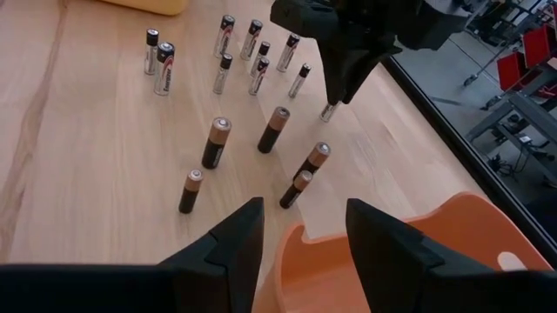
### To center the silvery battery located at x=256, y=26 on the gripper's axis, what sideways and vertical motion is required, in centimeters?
3.9 cm to the left, 8.3 cm up

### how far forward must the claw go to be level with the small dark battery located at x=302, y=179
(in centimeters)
9.0 cm

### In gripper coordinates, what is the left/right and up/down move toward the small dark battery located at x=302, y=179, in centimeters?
0.5 cm to the right, 3.1 cm down

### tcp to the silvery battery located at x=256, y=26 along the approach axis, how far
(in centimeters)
24.8 cm

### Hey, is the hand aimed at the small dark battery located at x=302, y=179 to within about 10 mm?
No

